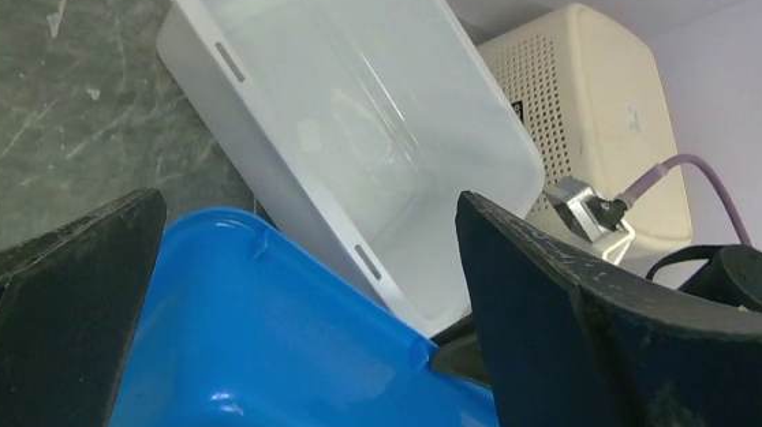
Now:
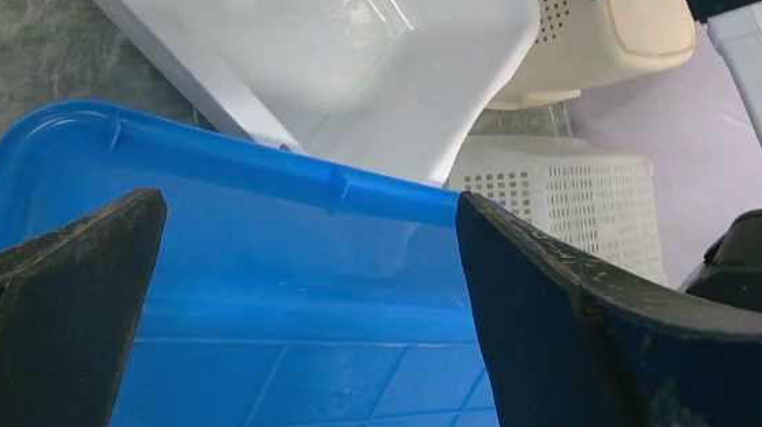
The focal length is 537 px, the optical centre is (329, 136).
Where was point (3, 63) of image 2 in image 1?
[127, 142]
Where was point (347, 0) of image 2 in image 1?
[389, 149]
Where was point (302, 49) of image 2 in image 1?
[347, 181]
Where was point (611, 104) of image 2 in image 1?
hidden
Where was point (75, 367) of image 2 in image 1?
on the gripper
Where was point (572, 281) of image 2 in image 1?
on the gripper
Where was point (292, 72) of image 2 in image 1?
[337, 197]
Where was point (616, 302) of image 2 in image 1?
on the gripper
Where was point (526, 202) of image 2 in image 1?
hidden
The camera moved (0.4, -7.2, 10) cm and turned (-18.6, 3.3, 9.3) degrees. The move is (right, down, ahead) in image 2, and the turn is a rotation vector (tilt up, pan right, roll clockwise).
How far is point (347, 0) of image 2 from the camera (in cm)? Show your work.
In image 1: (389, 149)
Lens distortion: small
With the camera's turn undone = (389, 149) rotated by (18.6, -3.3, -9.3) degrees = (347, -37)
Disparity in y = -37 - 0 = -37 px
Pixels from centre = -37 - 136 = -173 px
Depth = (focal length × move down - pixels from centre × move ahead) / disparity = (537 × (-7.2) - (-173) × 10) / (-37) = (-3866.4 - (-1730)) / (-37) = -2136.4 / (-37) = 57.7 cm
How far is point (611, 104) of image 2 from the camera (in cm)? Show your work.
In image 1: hidden, so can't triangulate
Depth ≈ 82.7 cm
